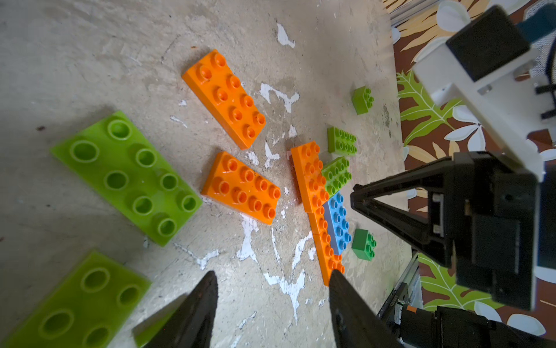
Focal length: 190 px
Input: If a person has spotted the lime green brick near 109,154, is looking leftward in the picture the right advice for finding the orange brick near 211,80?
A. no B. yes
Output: A
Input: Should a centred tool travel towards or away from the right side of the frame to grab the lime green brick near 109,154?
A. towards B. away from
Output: B
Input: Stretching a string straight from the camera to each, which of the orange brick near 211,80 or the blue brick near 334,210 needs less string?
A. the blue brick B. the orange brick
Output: B
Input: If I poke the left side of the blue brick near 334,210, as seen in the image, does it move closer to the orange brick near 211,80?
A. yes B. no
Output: B
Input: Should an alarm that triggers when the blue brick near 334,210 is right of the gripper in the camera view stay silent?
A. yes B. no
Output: B
